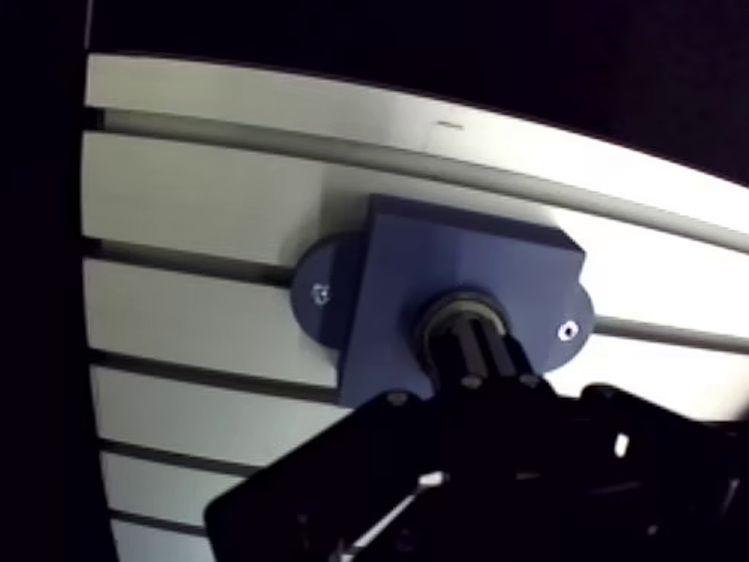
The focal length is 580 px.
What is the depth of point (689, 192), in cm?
20.6
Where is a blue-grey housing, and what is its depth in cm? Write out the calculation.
Location: (399, 292)
Opposite edges: (293, 313), (582, 265)
Apparent size = sqrt((582 - 293)**2 + (313 - 265)**2) = 293 px
Real size ~ 10.5 cm
Depth = focal length * real size / apparent size = 580 * 10.5 / 293 = 20.8 cm
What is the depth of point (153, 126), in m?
0.192
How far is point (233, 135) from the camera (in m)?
0.195
